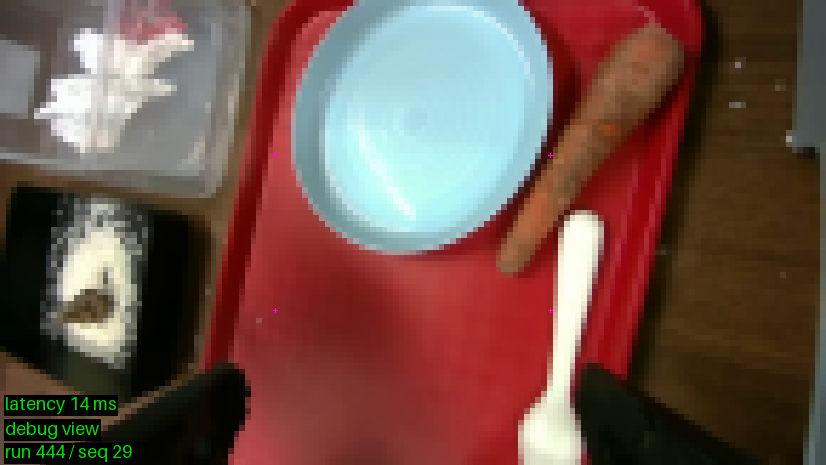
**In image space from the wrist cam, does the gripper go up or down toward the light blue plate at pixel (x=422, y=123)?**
Up.

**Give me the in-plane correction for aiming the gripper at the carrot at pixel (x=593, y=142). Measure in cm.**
9.3 centimetres to the right and 2.4 centimetres up.

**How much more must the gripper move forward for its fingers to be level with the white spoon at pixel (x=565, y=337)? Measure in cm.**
Roughly 11.5 centimetres.

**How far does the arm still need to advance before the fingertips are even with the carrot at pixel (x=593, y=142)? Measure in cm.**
Roughly 14.0 centimetres.

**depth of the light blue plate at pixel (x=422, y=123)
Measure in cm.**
Roughly 28.4 centimetres.

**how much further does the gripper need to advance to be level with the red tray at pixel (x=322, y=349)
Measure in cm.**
Roughly 17.5 centimetres.

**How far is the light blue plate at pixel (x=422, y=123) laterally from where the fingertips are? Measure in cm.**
0.8 centimetres to the right.

